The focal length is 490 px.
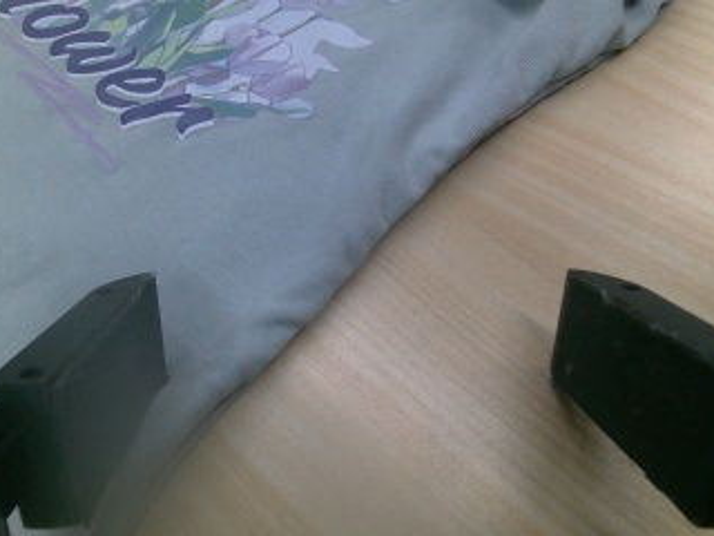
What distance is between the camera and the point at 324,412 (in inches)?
3.84

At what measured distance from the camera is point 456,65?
0.138m

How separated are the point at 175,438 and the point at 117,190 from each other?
65 mm

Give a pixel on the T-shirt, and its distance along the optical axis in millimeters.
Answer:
(68,202), 117 millimeters

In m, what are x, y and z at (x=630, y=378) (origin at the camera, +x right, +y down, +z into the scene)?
(0.040, 0.016, 0.074)

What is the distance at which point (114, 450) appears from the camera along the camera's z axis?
6.8cm

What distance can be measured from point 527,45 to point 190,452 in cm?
13.2

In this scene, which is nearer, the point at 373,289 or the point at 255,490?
the point at 255,490

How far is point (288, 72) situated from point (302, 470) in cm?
10.7

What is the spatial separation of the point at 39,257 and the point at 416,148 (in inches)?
3.73

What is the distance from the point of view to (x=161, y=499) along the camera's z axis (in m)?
0.088

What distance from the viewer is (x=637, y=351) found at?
73mm

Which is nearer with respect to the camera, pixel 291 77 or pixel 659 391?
pixel 659 391

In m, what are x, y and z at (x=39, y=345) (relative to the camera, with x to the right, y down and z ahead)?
(-0.043, 0.010, 0.062)

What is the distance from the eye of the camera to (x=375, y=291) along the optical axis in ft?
0.364

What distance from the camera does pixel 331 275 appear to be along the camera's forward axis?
10.5 cm

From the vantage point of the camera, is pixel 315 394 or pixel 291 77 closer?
pixel 315 394

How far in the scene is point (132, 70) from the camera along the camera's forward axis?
0.460 feet
